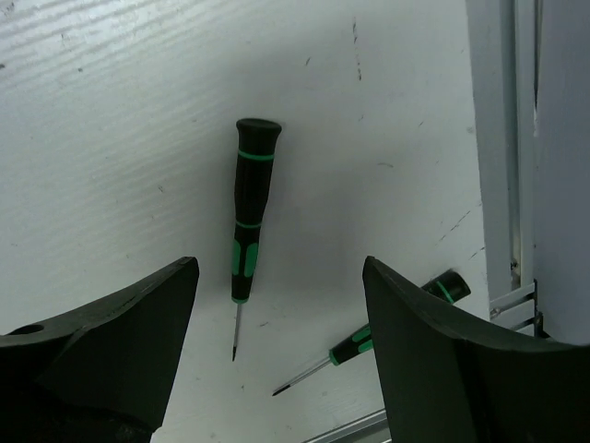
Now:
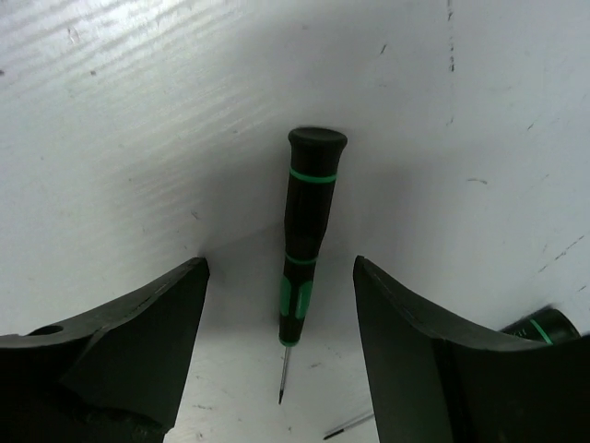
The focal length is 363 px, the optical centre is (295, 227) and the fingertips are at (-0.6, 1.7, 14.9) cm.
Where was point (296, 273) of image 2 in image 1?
[244, 235]
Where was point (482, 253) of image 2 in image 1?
[395, 224]
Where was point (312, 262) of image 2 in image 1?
[258, 226]
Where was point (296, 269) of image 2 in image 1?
[245, 232]
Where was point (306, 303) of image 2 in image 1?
[253, 263]
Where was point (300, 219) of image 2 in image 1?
[246, 189]
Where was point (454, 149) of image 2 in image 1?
[365, 139]
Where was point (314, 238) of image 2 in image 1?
[258, 206]
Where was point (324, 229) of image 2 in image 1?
[265, 198]
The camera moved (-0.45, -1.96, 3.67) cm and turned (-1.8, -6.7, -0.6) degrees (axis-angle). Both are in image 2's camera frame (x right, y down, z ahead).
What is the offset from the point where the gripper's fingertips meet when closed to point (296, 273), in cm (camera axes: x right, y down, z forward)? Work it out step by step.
In image 1: (244, 235)
Lens distortion: small
With the camera's turn undone = (244, 235) rotated by (1.8, 6.7, 0.6) degrees = (287, 223)
Parallax in y = 223 - 273 = -50 px
Pixels from centre = 223 - 227 = -4 px
Depth = (focal length * move down - pixels from centre * move ahead) / parallax = (363 * (-1.96) - (-4) * 3.67) / (-50) = (-711.48 - (-14.68)) / (-50) = -696.8 / (-50) = 13.9 cm
Right of the camera = (x - centre x) * depth / focal length = (296 - 295) * 13.9 / 363 = 0.0 cm
Down from the camera = (y - centre y) * depth / focal length = (273 - 227) * 13.9 / 363 = 1.8 cm
From the fingertips = (right, down, depth) - fingertips = (0.0, 1.8, 13.9) - (-0.6, 1.7, 14.9) = (0.6, 0.1, -1.0) cm
Would the fingertips close on that exact spot? yes
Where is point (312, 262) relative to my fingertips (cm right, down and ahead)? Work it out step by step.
In image 1: (258, 226)
Lens distortion: small
With the camera's turn undone = (258, 226) rotated by (1.8, 6.7, 0.6) degrees = (301, 214)
Parallax in y = 214 - 262 = -48 px
Pixels from centre = 214 - 227 = -13 px
Depth = (focal length * move down - pixels from centre * move ahead) / parallax = (363 * (-1.96) - (-13) * 3.67) / (-48) = (-711.48 - (-47.71)) / (-48) = -663.77 / (-48) = 13.8 cm
Right of the camera = (x - centre x) * depth / focal length = (312 - 295) * 13.8 / 363 = 0.6 cm
Down from the camera = (y - centre y) * depth / focal length = (262 - 227) * 13.8 / 363 = 1.3 cm
From the fingertips = (right, down, depth) - fingertips = (0.6, 1.3, 13.8) - (-0.6, 1.7, 14.9) = (1.2, -0.4, -1.1) cm
Would the fingertips close on that exact spot? maybe
